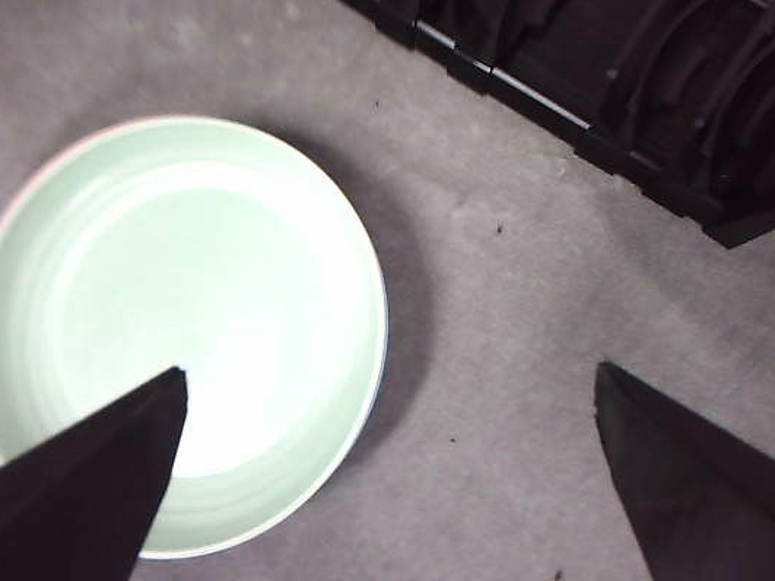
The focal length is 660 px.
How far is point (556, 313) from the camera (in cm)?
33.0
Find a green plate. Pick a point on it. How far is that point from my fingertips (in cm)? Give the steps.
Where the fingertips would meet: pixel (396, 386), depth ~ 12.3 cm
Green plate: pixel (183, 241), depth ~ 34.7 cm
Forward = object depth - fingertip depth = 34.7 - 12.3 = 22.4 cm
Right of the fingertips ~ -11.1 cm
Down from the fingertips ~ -2.3 cm
Distance = sqrt(forward**2 + right**2 + down**2) = sqrt(22.4**2 + (-11.1)**2 + (-2.3)**2) = 25.1 cm
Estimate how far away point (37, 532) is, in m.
0.079
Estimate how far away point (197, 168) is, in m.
0.345
